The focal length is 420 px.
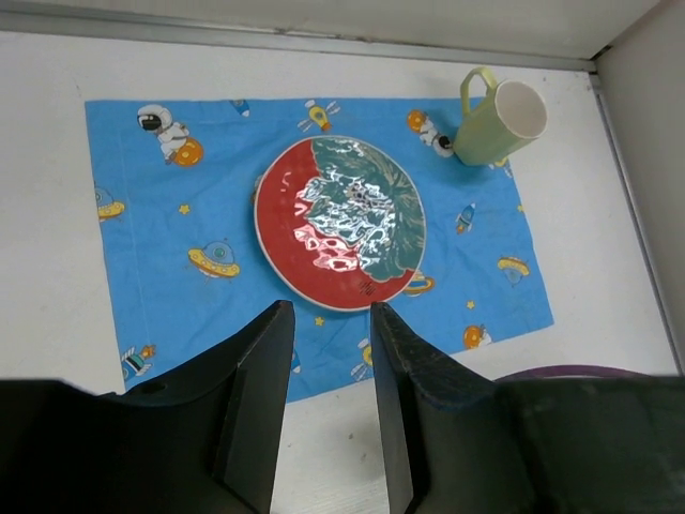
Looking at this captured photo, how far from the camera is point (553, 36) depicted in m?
0.692

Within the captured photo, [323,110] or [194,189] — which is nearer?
[194,189]

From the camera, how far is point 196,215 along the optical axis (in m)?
0.460

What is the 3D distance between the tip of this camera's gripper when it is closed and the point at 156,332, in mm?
336

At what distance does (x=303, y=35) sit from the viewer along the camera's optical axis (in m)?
0.562

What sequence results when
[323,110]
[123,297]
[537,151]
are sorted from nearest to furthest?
[123,297], [323,110], [537,151]

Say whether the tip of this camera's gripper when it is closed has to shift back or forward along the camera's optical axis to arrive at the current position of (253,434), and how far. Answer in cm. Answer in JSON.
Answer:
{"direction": "back", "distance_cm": 5.9}

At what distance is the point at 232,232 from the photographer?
0.469 meters

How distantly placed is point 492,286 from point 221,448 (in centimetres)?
55.7

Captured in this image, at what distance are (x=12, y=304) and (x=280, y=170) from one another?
0.968 feet

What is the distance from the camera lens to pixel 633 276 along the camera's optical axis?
27.01 inches

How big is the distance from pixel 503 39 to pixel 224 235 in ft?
1.804

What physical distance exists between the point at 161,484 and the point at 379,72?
61.8 centimetres

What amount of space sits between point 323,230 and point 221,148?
0.502 feet

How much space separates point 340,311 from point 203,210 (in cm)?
18.9

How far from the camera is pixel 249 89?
20.30 inches

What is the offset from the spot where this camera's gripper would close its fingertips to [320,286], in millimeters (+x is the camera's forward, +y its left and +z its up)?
(326, 22, -10)

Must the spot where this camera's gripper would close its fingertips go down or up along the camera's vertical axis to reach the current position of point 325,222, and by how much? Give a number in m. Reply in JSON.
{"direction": "up", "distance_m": 0.065}

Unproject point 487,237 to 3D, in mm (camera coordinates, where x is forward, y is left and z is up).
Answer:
(592, -201, 37)

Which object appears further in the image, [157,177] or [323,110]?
[323,110]

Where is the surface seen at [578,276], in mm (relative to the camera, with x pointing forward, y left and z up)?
(641, -359, -21)

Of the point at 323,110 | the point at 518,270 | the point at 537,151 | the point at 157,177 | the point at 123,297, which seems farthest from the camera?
the point at 537,151

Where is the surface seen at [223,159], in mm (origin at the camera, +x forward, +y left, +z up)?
(484, 142, 120)

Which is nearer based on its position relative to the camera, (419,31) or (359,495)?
(359,495)

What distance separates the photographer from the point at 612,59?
768mm

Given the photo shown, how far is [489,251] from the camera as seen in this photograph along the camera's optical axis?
1.929ft

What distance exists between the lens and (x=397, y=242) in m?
0.524
